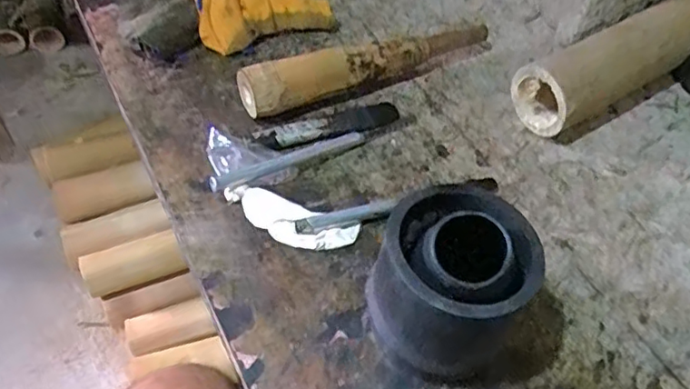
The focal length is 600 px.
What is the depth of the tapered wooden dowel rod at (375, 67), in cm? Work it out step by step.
Edge pixels: (239, 94), (485, 40)
True span ≈ 25.9 cm
Apparent span = √((485 - 239)² + (94 - 40)²) = 252 px
Depth = focal length × true span / apparent span = 600 × 25.9 / 252 = 61.7 cm
